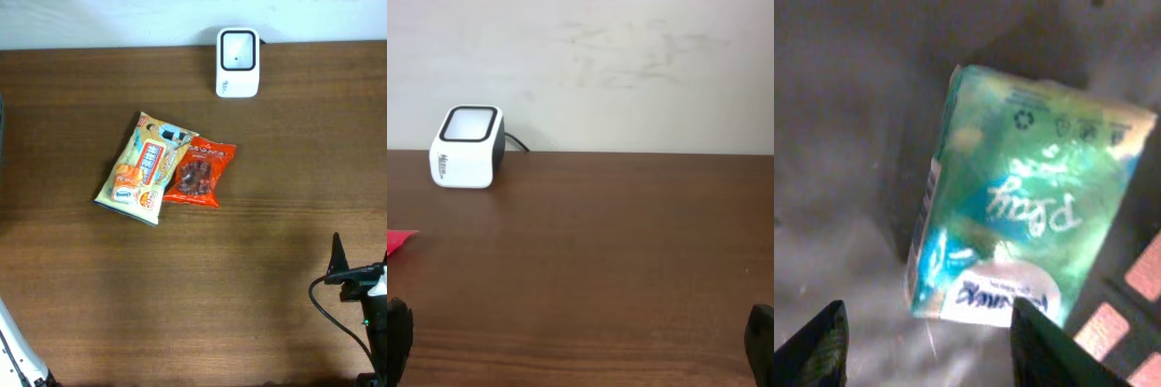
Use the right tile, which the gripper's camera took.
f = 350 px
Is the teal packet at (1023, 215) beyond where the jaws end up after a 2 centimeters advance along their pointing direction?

No.

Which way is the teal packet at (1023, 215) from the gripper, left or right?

Right.

